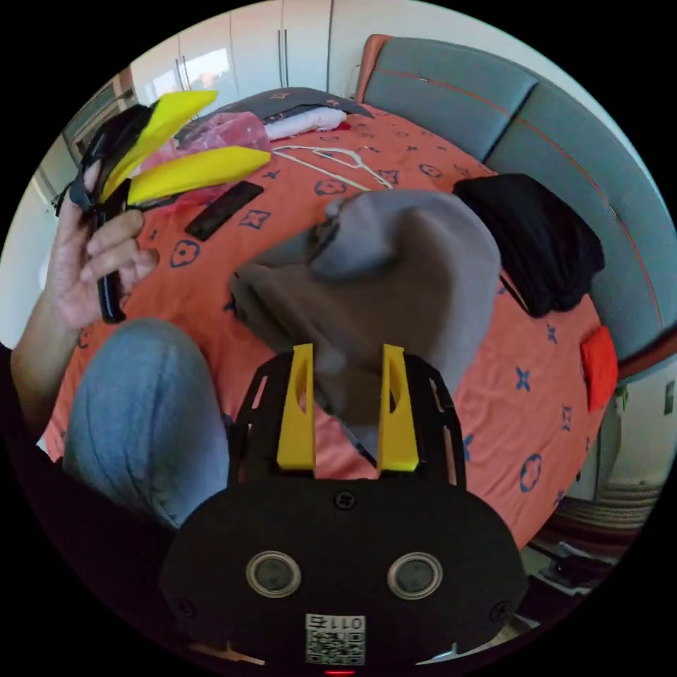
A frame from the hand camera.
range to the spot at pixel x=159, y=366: 13 centimeters
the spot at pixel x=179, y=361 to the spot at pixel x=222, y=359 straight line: 8 centimeters
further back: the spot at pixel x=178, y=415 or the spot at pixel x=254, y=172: The spot at pixel x=254, y=172
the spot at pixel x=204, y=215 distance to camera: 30 centimeters
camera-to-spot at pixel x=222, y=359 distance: 23 centimeters
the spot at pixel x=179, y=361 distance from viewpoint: 16 centimeters
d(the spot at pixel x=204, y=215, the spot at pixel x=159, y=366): 35 centimeters
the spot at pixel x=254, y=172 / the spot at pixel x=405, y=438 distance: 58 centimeters
